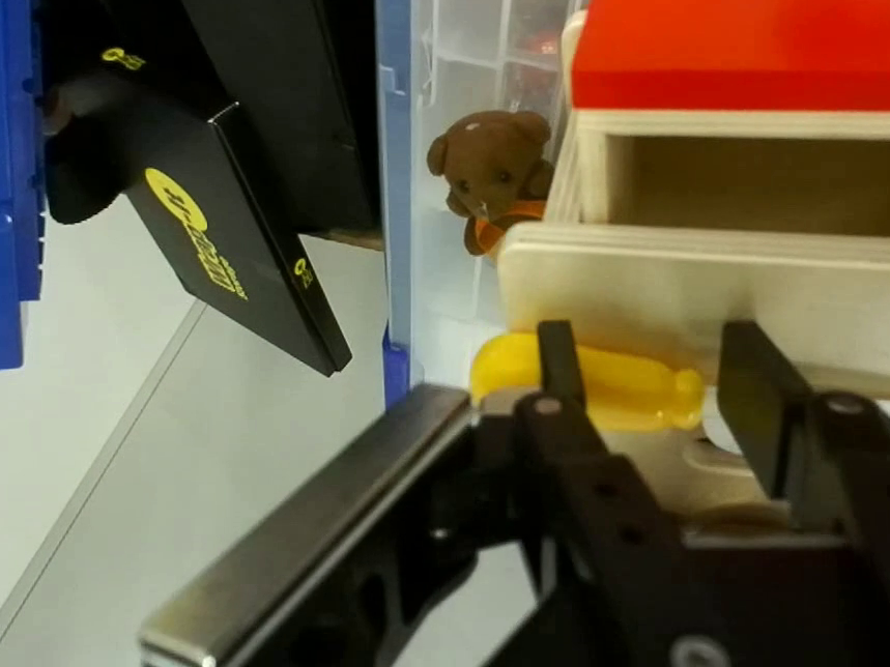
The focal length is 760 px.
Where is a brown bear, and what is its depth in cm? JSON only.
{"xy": [483, 155], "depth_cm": 25.5}
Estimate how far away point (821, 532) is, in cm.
10.0
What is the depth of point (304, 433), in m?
1.14
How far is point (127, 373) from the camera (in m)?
1.12
